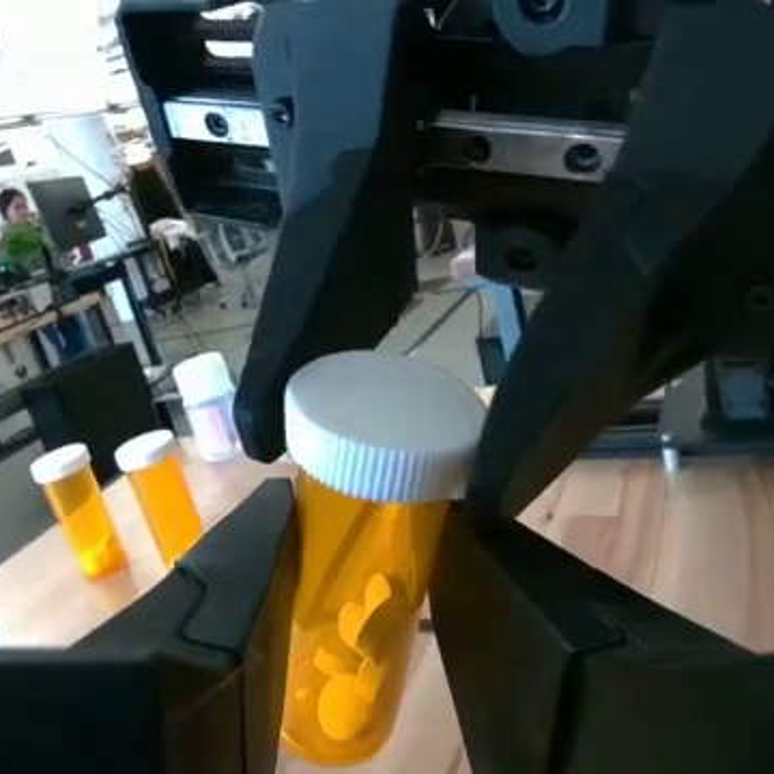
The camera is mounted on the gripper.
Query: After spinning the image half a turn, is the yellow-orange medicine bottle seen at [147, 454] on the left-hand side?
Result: No.
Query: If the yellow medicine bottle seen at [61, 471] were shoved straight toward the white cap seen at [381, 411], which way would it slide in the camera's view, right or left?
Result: Right.
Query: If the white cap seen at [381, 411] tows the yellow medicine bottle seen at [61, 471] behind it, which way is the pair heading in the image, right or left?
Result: Right.
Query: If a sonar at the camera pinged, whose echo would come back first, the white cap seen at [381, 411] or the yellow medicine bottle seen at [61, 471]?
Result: The white cap.
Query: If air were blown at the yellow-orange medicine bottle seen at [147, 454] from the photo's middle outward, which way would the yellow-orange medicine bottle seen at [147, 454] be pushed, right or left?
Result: Left.
